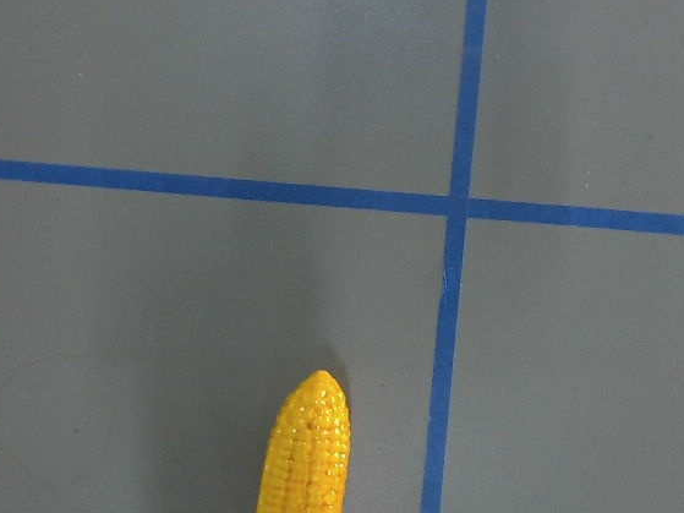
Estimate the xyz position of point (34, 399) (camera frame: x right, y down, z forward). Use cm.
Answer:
(-15.9, 7.4, 29.5)

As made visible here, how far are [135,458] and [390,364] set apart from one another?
141 mm

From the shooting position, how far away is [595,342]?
11.19 inches

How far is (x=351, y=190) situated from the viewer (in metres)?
0.29

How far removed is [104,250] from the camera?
0.960 feet

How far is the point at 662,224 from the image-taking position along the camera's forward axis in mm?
282

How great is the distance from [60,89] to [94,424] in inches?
6.80

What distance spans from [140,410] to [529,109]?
25.2 cm

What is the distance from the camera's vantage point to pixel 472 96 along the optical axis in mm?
284

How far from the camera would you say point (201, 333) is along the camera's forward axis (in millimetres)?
292

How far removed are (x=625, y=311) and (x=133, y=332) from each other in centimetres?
25.2

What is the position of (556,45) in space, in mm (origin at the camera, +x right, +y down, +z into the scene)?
(108, -106, 282)

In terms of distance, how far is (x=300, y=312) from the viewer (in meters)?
0.29

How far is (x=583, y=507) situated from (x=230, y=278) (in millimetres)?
216

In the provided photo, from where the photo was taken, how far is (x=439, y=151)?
28.5 centimetres

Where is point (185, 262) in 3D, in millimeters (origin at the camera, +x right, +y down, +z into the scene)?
(-80, 3, 291)

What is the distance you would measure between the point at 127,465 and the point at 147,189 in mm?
143

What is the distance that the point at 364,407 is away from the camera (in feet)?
0.95
